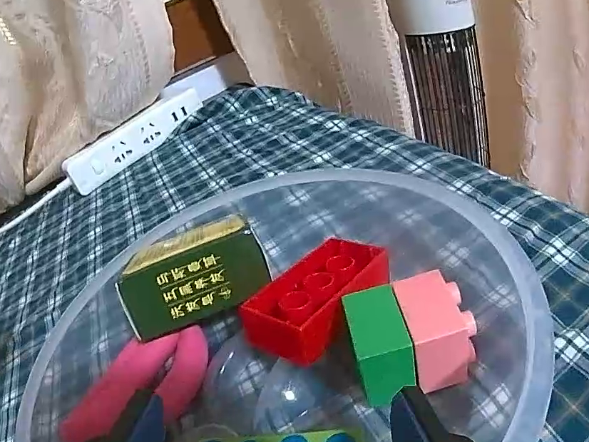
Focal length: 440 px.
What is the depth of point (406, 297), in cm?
15.1
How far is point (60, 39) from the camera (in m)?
0.45
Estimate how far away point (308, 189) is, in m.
0.24
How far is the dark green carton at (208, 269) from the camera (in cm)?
19.5
